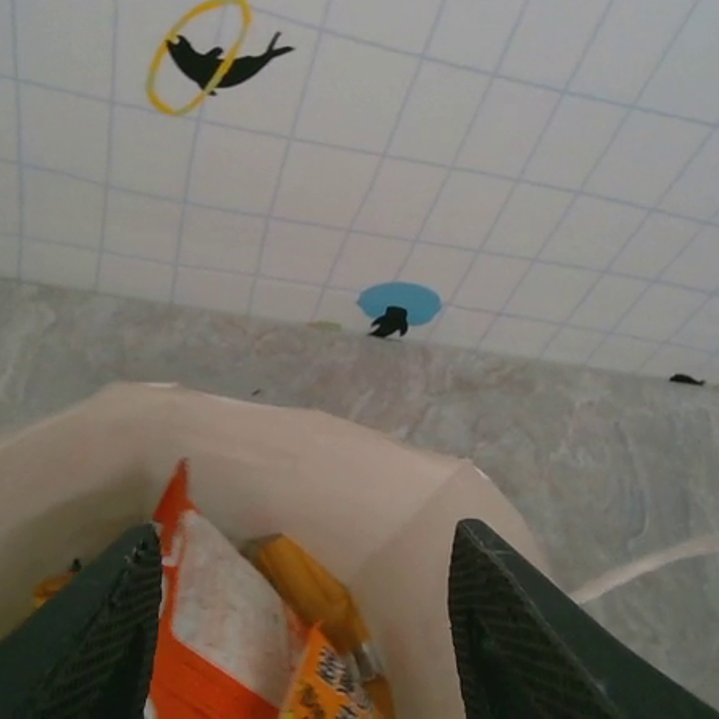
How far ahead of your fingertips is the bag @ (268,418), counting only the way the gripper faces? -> Approximately 12.8 centimeters.
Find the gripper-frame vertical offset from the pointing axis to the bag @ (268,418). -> Down: 6.4 centimeters.
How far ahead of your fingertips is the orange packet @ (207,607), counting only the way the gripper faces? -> Approximately 8.0 centimeters.
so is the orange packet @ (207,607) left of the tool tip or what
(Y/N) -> Y.
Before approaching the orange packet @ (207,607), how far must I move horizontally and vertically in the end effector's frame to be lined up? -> Left: 3.3 centimeters, then down: 11.0 centimeters.
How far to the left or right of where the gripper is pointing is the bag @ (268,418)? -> Left: 1.3 centimeters.
